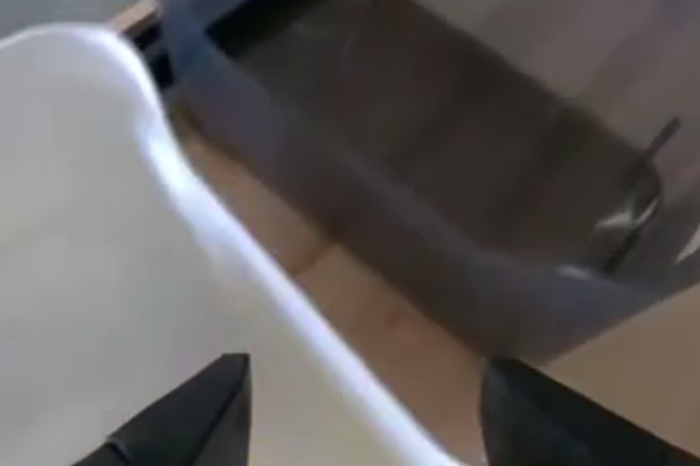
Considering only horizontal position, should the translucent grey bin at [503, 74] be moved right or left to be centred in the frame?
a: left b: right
a
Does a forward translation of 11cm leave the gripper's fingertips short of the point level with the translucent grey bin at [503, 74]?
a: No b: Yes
b
